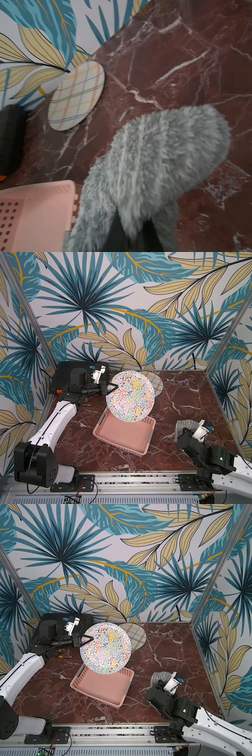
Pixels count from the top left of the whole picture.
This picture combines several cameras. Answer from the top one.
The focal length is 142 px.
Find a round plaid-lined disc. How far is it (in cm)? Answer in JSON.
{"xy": [77, 95], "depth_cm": 48.3}
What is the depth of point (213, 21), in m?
0.329
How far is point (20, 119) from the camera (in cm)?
58.2
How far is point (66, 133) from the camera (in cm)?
43.6
